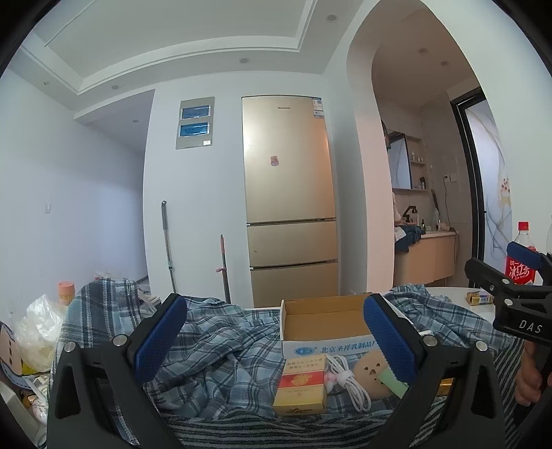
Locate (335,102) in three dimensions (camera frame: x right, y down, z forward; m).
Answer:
(0.528, -1.148, 1.558)

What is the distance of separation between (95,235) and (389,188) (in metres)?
3.440

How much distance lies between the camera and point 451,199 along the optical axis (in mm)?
1594

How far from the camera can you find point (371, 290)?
1361mm

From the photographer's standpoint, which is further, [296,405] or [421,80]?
[421,80]

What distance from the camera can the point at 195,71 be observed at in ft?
4.942

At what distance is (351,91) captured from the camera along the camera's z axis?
50.65 inches

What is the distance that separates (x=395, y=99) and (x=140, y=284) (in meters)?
4.573

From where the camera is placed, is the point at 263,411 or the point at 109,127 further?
the point at 109,127

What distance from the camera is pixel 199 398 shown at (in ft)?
0.626

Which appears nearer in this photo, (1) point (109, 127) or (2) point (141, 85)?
(2) point (141, 85)

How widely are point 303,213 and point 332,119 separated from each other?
3.619ft

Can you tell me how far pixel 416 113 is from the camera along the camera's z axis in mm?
1817

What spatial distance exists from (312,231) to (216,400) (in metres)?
1.085

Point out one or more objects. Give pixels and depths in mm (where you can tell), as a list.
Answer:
- open cardboard box (324,325): 422 mm
- red-and-gold pack (302,390): 190 mm
- coiled white cable (348,380)
- striped cloth (220,431)
- gold fridge (290,228): 1201 mm
- blue plaid shirt (220,348): 305 mm

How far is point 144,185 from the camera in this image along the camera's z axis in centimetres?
157.8

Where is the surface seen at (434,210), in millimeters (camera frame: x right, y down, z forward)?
(1727, -242, 1834)

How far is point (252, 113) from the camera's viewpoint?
115.2 centimetres
